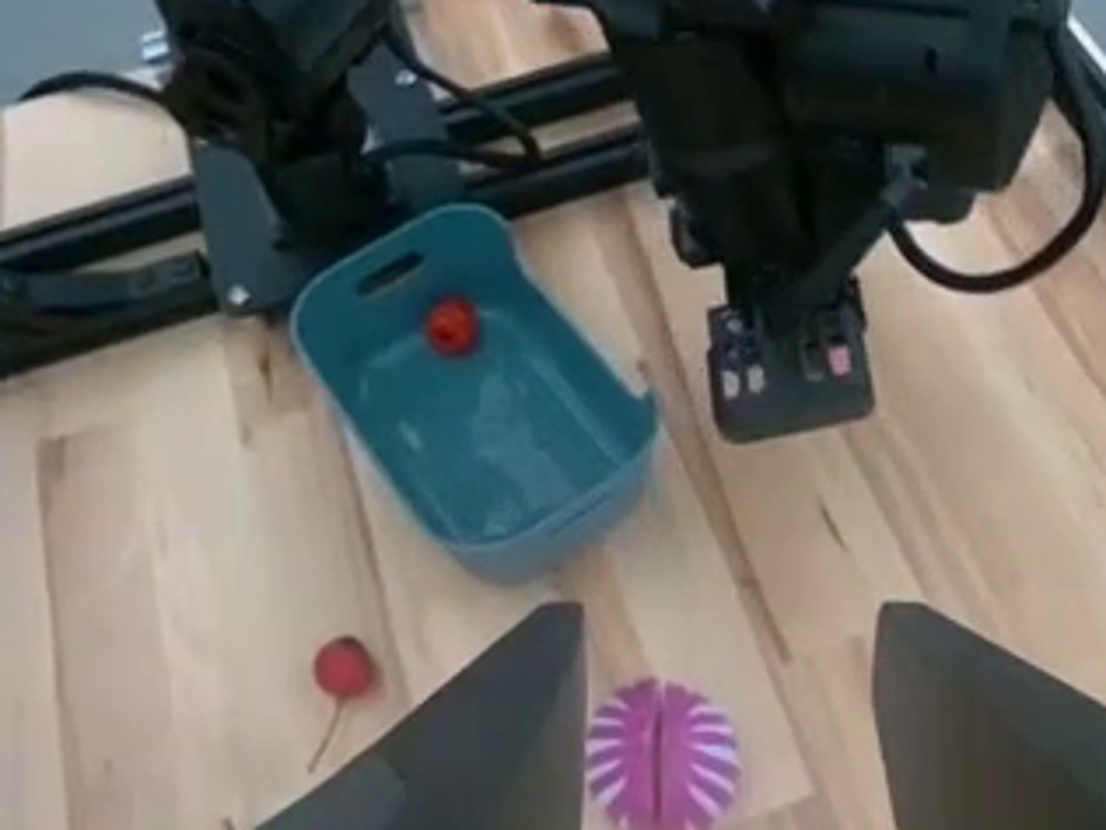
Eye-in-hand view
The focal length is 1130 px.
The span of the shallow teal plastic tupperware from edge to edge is 10.4 centimetres.
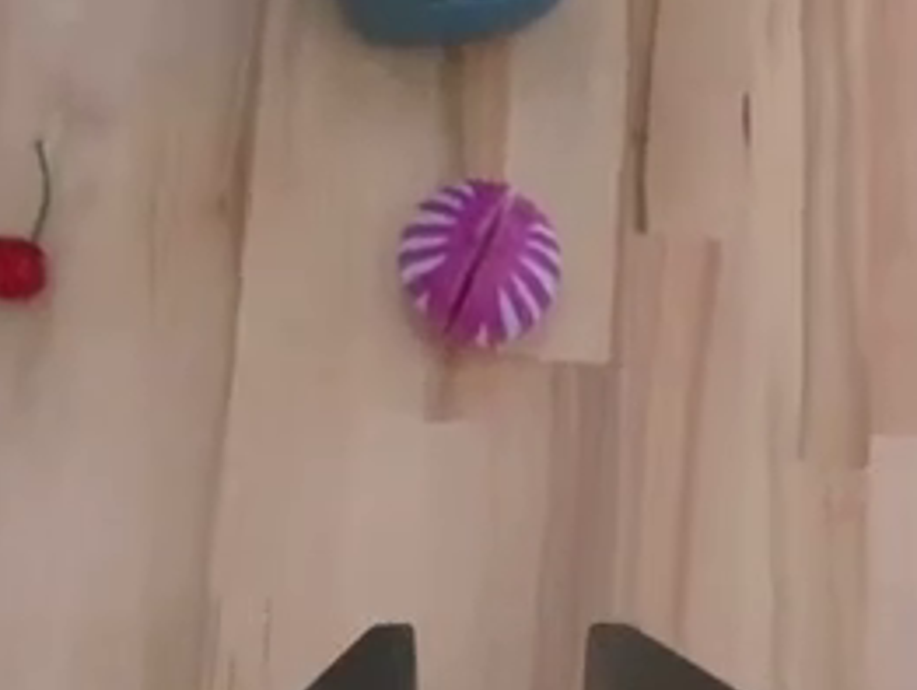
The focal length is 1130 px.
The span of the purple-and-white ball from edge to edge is 5.3 centimetres.
